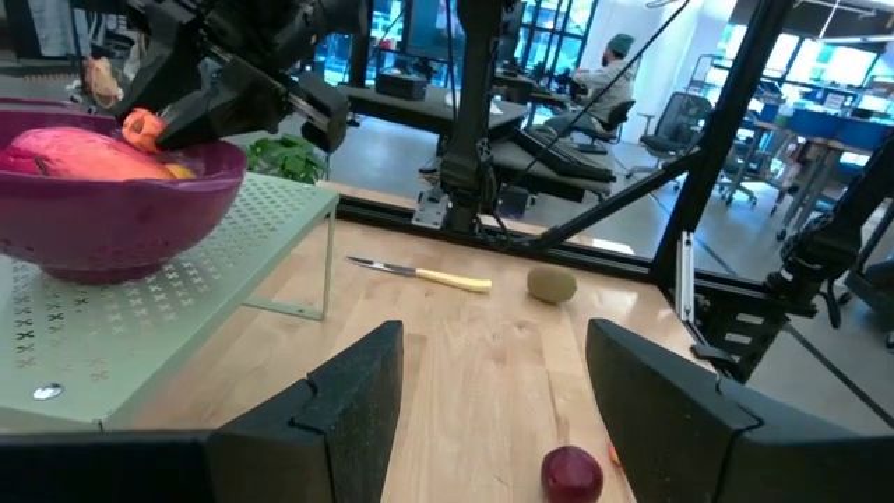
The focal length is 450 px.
If I want the jaws centered on the dark red ball fruit seen at (573, 479) vertically in the wrist view, how far up or down do I go? Round it. Answer in a sentence.
Seen from the wrist camera, the dark red ball fruit seen at (573, 479) sits off the gripper axis vertically, at 0.22 m down.
so is the dark red ball fruit seen at (573, 479) left of the tool tip or what
(yes/no)
No
how far to the purple perforated bowl seen at (101, 231) from the fingertips
Round it. Answer in a sentence.
Distance from the claw tips to the purple perforated bowl seen at (101, 231) is estimated at 0.20 m.
Tell me the distance between the camera and the dark red ball fruit seen at (573, 479). Round it. Answer in a sentence.
The range from the camera to the dark red ball fruit seen at (573, 479) is 0.34 m.
